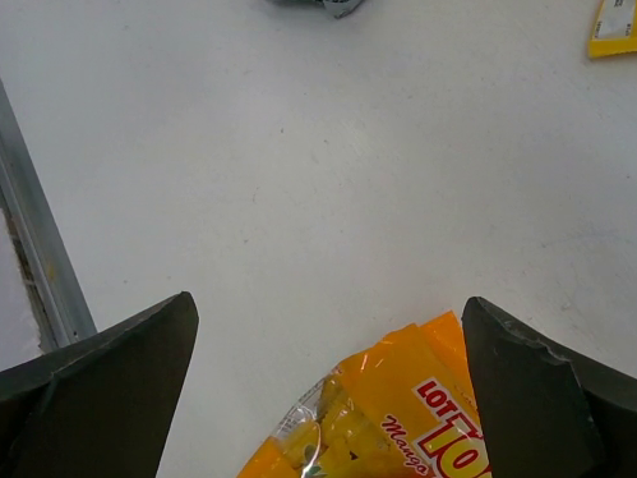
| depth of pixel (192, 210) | 39 centimetres. |
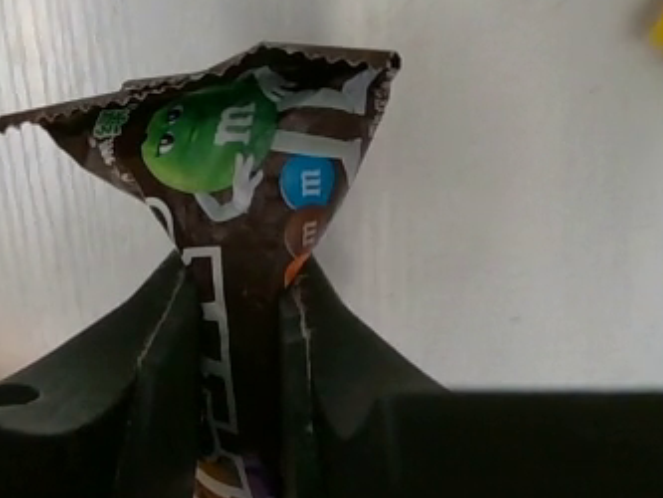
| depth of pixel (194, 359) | 11 centimetres. |
